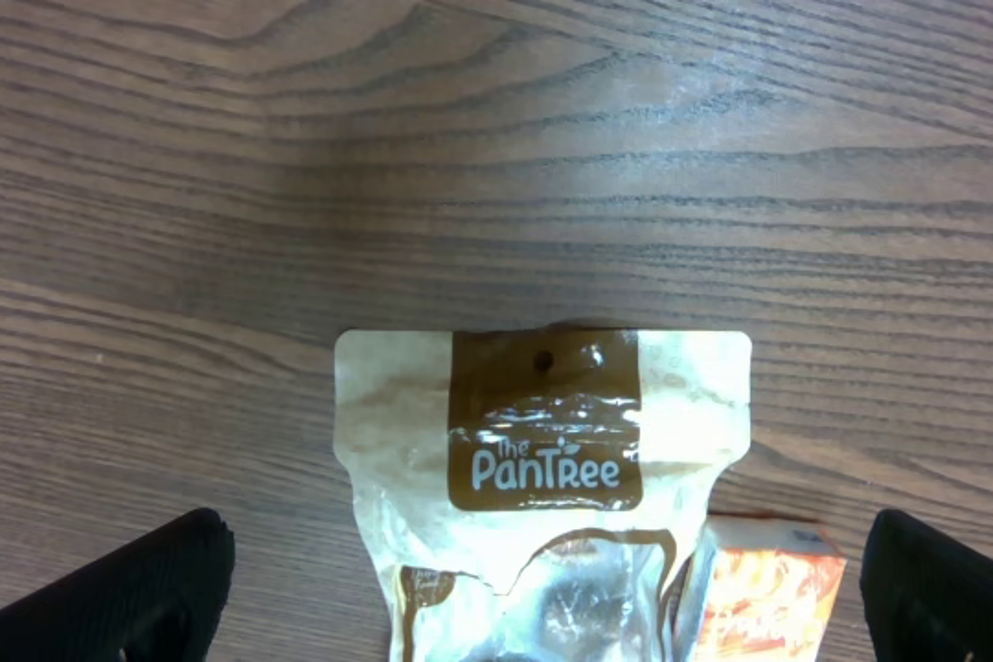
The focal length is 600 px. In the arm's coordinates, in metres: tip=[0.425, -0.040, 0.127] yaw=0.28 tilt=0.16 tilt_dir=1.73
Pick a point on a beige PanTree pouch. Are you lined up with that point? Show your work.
Beige PanTree pouch: pixel (537, 444)
Where the gripper would land: (528, 320)
Error right in the picture: about 0.003 m
Error up in the picture: about -0.039 m
Picture right, in the arm's axes = (cos(yaw), sin(yaw)) = (cos(0.28), sin(0.28)) = (0.961, 0.276)
Picture up, in the arm's axes = (-sin(yaw), cos(yaw)) = (-0.276, 0.961)
Move = error right * picture right + error up * picture up = 0.003 * (0.961, 0.276) + (-0.039) * (-0.276, 0.961) = (0.014, -0.037) m
New position = tip + move = (0.425, -0.040) + (0.014, -0.037) = (0.439, -0.077) m
Distance to move = sqrt(0.014^2 + (-0.037)^2) = 0.040 m
Lined up (within 0.02 m)? 0.040 >= 0.02, so no
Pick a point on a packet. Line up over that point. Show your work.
Packet: pixel (765, 572)
Where the gripper would land: (528, 320)
Error right in the picture: about 0.092 m
Error up in the picture: about -0.093 m
Picture right, in the arm's axes = (cos(yaw), sin(yaw)) = (cos(0.28), sin(0.28)) = (0.961, 0.276)
Picture up, in the arm's axes = (-sin(yaw), cos(yaw)) = (-0.276, 0.961)
Move = error right * picture right + error up * picture up = 0.092 * (0.961, 0.276) + (-0.093) * (-0.276, 0.961) = (0.114, -0.064) m
New position = tip + move = (0.425, -0.040) + (0.114, -0.064) = (0.539, -0.104) m
Distance to move = sqrt(0.114^2 + (-0.064)^2) = 0.131 m
Lined up before moving (within 0.02 m)? 0.131 >= 0.02, so no
